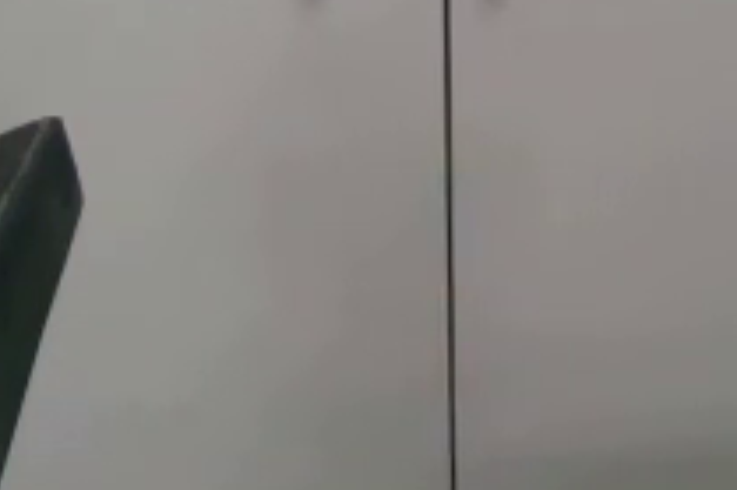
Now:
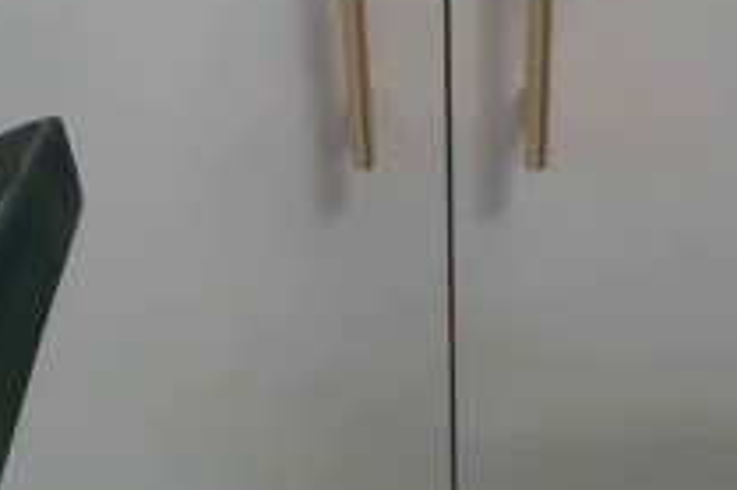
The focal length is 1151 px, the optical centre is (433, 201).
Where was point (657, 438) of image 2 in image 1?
[675, 284]
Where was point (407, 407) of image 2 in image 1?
[399, 244]
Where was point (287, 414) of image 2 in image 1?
[266, 253]
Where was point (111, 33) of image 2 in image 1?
out of view
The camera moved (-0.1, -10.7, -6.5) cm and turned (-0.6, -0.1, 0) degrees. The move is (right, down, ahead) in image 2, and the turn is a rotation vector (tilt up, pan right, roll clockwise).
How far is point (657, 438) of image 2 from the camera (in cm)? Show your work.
Match in image 1: (675, 284)
Lens distortion: small
Without the rotation = (675, 284) rotated by (0.6, 0.1, 0) degrees = (677, 272)
Disparity in y = 272 - 438 = -166 px
Pixels from centre = 272 - 201 = 71 px
Depth = (focal length * move down - pixels from centre * move ahead) / disparity = (1151 * (-10.7) - 71 * (-6.5)) / (-166) = (-12315.7 - (-461.5)) / (-166) = -11854.2 / (-166) = 71.4 cm
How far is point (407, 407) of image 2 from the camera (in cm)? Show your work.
Match in image 1: (399, 244)
Lens distortion: small
Without the rotation = (399, 244) rotated by (0.6, 0.1, 0) degrees = (401, 232)
Disparity in y = 232 - 407 = -175 px
Pixels from centre = 232 - 201 = 31 px
Depth = (focal length * move down - pixels from centre * move ahead) / disparity = (1151 * (-10.7) - 31 * (-6.5)) / (-175) = (-12315.7 - (-201.5)) / (-175) = -12114.2 / (-175) = 69.2 cm
